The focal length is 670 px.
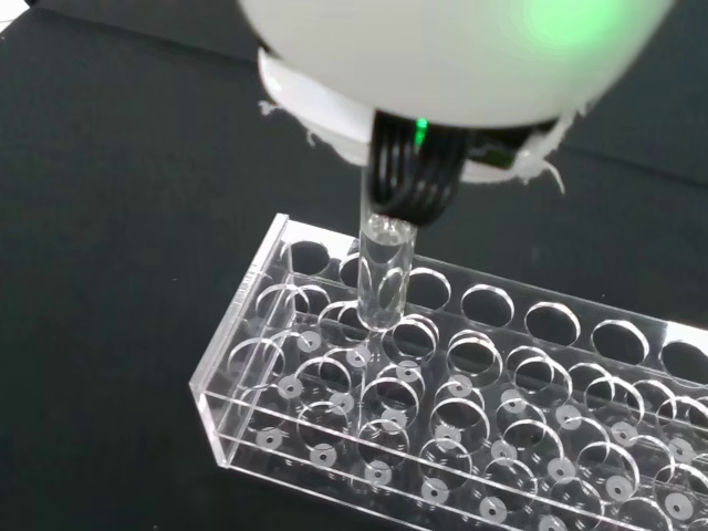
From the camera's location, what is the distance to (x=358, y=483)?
0.276 meters

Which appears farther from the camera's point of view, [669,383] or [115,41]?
[115,41]

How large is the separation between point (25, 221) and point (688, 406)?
1.072 feet

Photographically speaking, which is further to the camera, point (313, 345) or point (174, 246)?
point (174, 246)

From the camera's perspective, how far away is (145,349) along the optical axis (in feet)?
1.014

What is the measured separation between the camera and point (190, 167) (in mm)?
376

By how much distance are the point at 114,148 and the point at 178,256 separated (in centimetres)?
8.8

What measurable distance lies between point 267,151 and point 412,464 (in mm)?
197

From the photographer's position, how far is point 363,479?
274 mm

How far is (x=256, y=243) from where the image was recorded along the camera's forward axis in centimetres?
34.7

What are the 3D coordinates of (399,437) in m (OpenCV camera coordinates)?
(0.018, 0.071, 0.282)

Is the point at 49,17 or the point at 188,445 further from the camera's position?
the point at 49,17

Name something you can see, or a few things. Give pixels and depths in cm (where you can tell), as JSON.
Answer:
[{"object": "clear test tube", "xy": [384, 271]}, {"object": "rack", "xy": [443, 415], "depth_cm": 28.8}]

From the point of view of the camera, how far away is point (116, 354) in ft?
1.007

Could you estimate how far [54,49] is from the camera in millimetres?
432

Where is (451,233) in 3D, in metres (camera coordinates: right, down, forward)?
(0.050, -0.017, 0.356)

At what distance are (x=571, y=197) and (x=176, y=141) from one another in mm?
224

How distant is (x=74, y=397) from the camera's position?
29.4 centimetres
